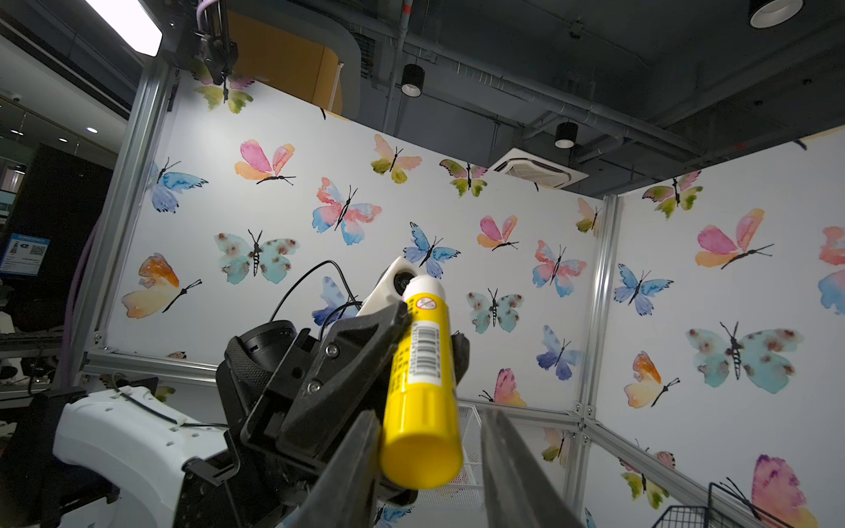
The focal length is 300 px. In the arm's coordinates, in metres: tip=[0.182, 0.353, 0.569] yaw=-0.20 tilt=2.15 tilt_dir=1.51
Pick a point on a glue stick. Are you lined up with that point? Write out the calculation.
Glue stick: at (423, 412)
Spot straight below the gripper: (426, 430)
Error right in the picture ≈ -0.003 m
Error up in the picture ≈ -0.006 m, ignoring height (the point only appears above the landing spot because of the viewpoint)
Picture right, in the arm's axes = (cos(yaw), sin(yaw)) = (cos(-0.20), sin(-0.20)) = (0.980, -0.199)
Picture up, in the arm's axes = (-sin(yaw), cos(yaw)) = (0.199, 0.980)
Move = error right × picture right + error up × picture up = -0.003 × (0.980, -0.199) + (-0.006) × (0.199, 0.980) = (-0.004, -0.005) m
New position = tip + move = (0.182, 0.353) + (-0.004, -0.005) = (0.178, 0.348) m
Distance to move = √((-0.004)² + (-0.005)²) = 0.006 m
Lined up (within 0.02 m)? 0.006 < 0.02, so yes
